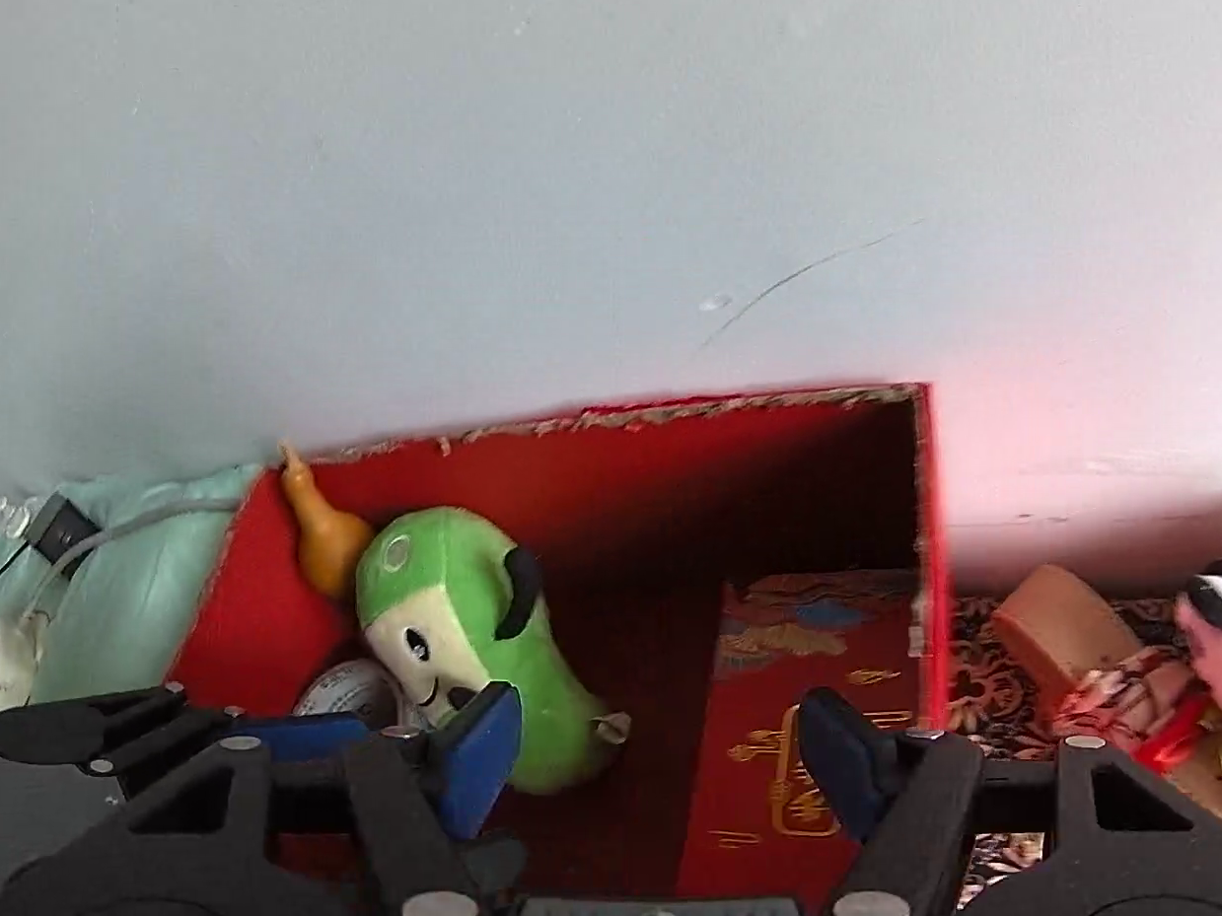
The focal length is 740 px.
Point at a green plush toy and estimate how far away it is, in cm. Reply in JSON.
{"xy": [450, 605], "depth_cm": 27.4}
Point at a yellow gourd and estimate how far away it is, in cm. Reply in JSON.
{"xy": [335, 538], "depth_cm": 31.9}
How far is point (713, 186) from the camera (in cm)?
17.6
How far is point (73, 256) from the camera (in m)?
0.238
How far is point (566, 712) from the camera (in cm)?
28.4
